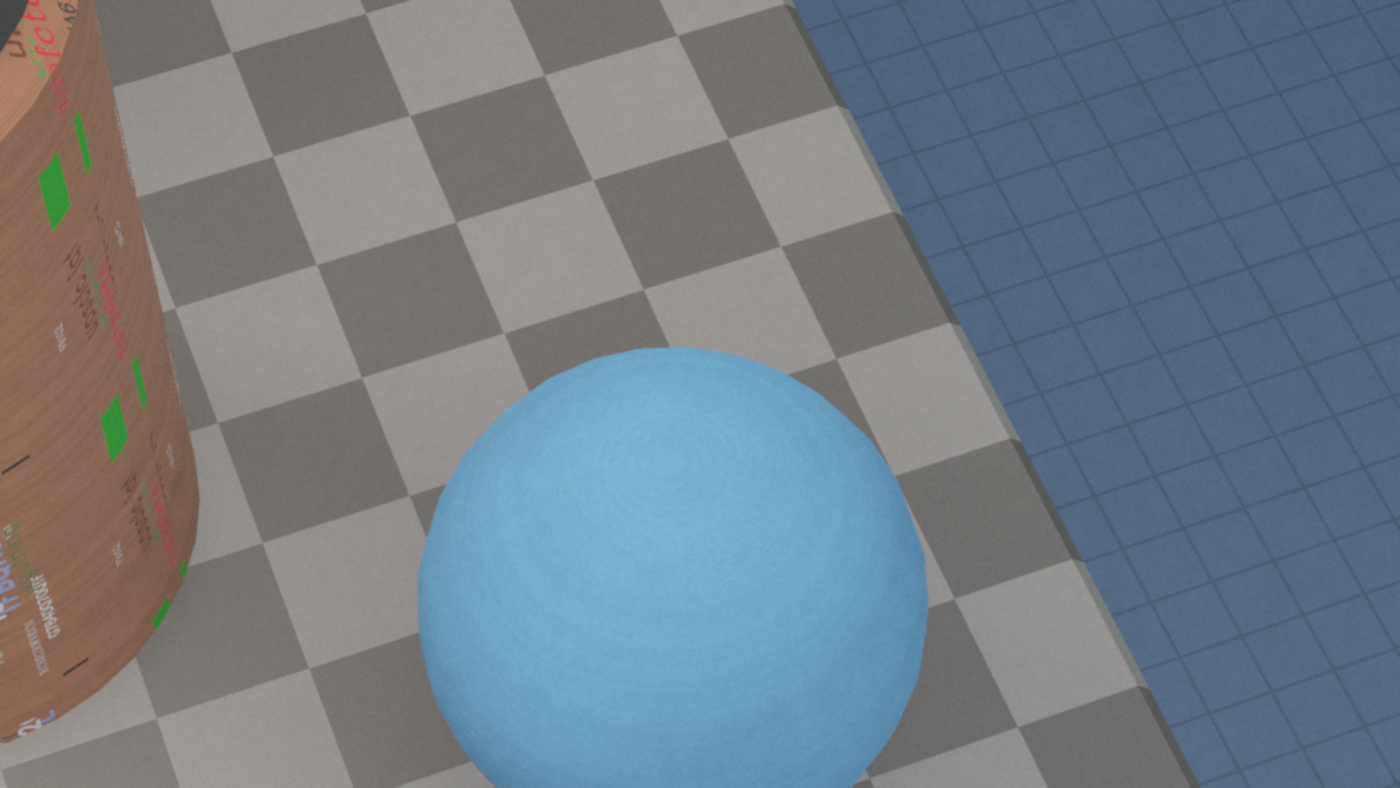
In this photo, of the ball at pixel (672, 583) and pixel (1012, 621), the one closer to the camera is the ball at pixel (672, 583).
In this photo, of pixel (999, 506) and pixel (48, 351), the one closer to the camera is pixel (48, 351).
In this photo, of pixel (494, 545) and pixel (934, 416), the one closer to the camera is pixel (494, 545).
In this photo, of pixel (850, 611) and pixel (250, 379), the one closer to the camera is pixel (850, 611).
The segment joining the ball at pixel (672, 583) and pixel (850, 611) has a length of 2.4 cm.
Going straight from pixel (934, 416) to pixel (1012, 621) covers 3.6 cm.
